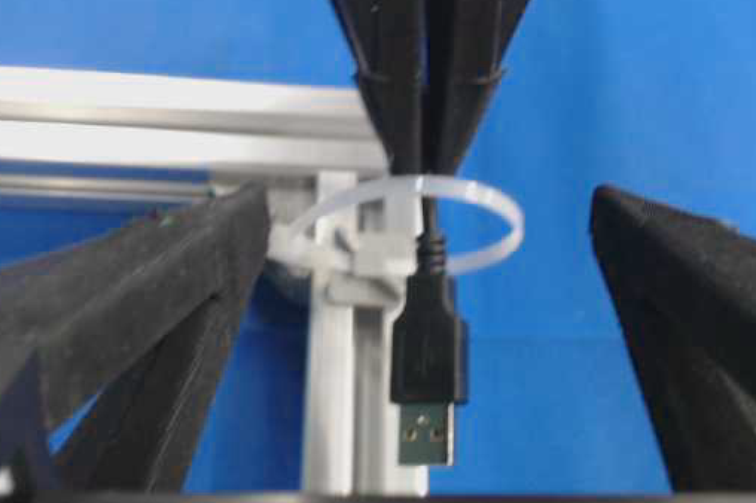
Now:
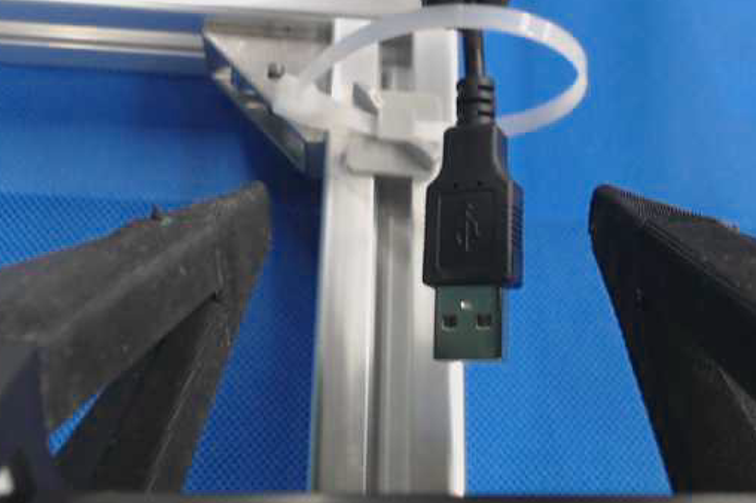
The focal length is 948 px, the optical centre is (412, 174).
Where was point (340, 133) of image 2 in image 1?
[323, 270]
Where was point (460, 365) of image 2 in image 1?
[424, 467]
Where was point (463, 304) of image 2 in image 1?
[421, 419]
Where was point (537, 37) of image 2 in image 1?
[480, 202]
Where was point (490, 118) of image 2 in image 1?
[441, 267]
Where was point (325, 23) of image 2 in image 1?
[311, 174]
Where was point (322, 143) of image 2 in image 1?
[308, 279]
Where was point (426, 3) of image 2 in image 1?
[391, 174]
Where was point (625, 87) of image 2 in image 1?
[565, 219]
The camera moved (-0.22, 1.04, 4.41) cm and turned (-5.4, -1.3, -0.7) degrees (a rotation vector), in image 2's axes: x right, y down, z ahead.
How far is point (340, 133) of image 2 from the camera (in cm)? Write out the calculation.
In image 1: (323, 270)
Lens distortion: small
Without the rotation = (323, 270) rotated by (5.4, 1.3, 0.7) degrees = (344, 179)
Shift in y = 179 - 133 = 46 px
Pixels from centre = 179 - 174 = 5 px
Depth = (focal length * move down - pixels from centre * move ahead) / shift = (948 * 1.04 - 5 * 4.41) / 46 = (985.92 - 22.05) / 46 = 963.87 / 46 = 21.0 cm
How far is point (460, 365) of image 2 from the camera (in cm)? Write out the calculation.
In image 1: (424, 467)
Lens distortion: small
Without the rotation = (424, 467) rotated by (5.4, 1.3, 0.7) degrees = (442, 372)
Shift in x = 442 - 460 = -18 px
Pixels from centre = 442 - 412 = 30 px
Depth = (focal length * move right - pixels from centre * move ahead) / shift = (948 * (-0.22) - 30 * 4.41) / (-18) = (-208.56 - 132.3) / (-18) = -340.86 / (-18) = 18.9 cm
